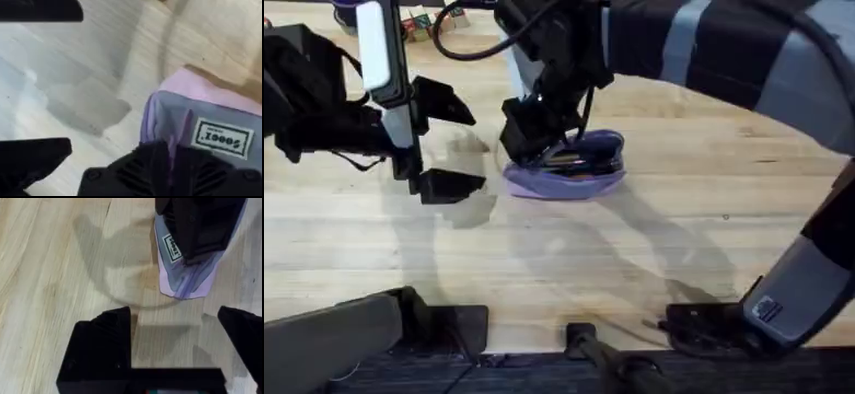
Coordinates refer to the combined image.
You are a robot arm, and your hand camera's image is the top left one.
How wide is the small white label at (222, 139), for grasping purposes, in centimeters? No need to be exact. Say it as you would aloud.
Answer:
two centimetres
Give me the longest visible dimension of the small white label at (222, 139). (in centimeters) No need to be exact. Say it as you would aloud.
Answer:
four centimetres
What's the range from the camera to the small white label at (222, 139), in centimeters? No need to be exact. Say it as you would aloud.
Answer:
twenty centimetres
